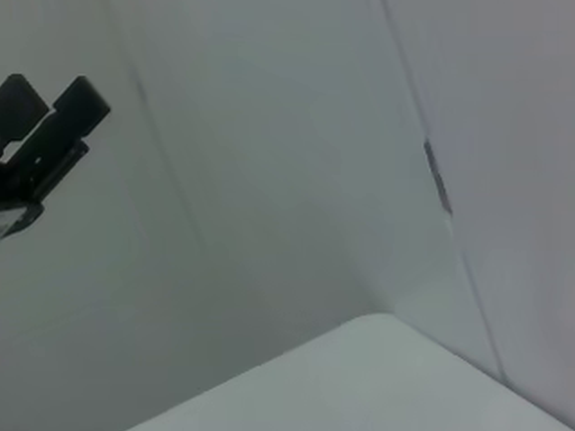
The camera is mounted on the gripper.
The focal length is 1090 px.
Input: From the viewpoint of this shot, is the spot at pixel (379, 192) under 500 millimetres away? Format: JSON
Output: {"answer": false}
Input: Depth of the spot at pixel (548, 287) from the viewer? Answer in millimeters. Format: JSON
Output: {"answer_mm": 571}
Input: Which one is farther, camera-wise: the spot at pixel (9, 271) or the spot at pixel (574, 287)? Format: JSON
Output: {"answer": "spot at pixel (9, 271)"}
Input: Tell me how far it is between the spot at pixel (107, 233) and the spot at pixel (366, 119). Answer in millimeters. Format: JSON
Output: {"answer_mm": 365}
Input: Tell me whether the spot at pixel (107, 233) is closer to the camera than the spot at pixel (366, 119). Format: JSON
Output: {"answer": false}
Input: What is the distance between the camera and the spot at pixel (271, 110)? Answer in millimeters. Format: JSON
Output: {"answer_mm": 834}
